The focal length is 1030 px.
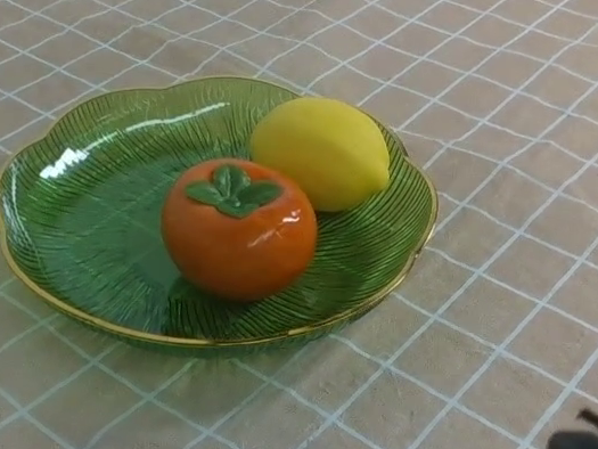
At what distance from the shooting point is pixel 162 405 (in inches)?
19.66

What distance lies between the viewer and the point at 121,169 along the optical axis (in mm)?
632

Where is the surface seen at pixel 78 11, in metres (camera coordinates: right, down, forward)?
(-0.182, -0.175, 0.840)

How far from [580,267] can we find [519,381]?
10.6cm

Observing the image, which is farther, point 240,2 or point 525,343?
point 240,2

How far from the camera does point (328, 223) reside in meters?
0.604

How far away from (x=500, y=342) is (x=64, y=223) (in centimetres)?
25.3

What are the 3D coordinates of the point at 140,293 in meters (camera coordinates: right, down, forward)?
(-0.086, 0.037, 0.552)

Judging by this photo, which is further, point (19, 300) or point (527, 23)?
point (527, 23)

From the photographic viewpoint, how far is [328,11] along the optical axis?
0.858 metres

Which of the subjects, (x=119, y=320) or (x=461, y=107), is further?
(x=461, y=107)

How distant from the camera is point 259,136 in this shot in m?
0.603

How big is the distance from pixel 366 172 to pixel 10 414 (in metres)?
0.237

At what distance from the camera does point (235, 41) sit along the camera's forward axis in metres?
0.807

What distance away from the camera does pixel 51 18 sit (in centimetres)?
82.7

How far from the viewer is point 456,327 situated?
0.557 metres

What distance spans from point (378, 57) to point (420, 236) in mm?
271

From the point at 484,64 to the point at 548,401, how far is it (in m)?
0.346

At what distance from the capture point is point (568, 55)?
0.813 meters

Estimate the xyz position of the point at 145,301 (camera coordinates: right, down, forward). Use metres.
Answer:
(-0.083, 0.041, 0.547)

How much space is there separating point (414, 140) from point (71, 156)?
230mm
